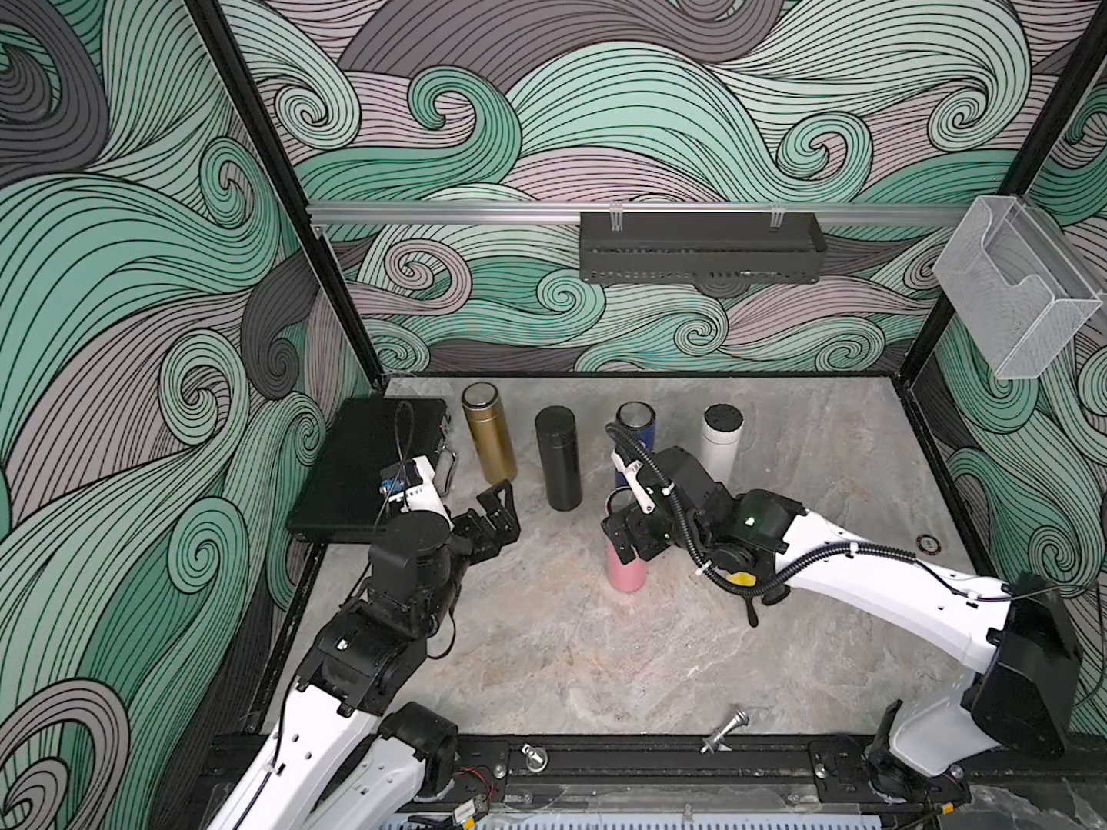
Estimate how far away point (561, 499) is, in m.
1.012
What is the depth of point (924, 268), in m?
1.080
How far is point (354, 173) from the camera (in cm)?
93.9
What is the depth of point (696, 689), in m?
0.822
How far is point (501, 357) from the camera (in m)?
1.237
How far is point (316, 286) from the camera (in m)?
1.051
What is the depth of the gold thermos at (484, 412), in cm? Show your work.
Endpoints: (474, 382), (494, 442)
Actual span: about 11.2 cm
Span in the image = sqrt((494 - 474)^2 + (442 - 382)^2) = 63 px
Focal length: about 560 px
Depth = focal length * actual span / span in the image = 560 * 11.2 / 63 = 99.6 cm
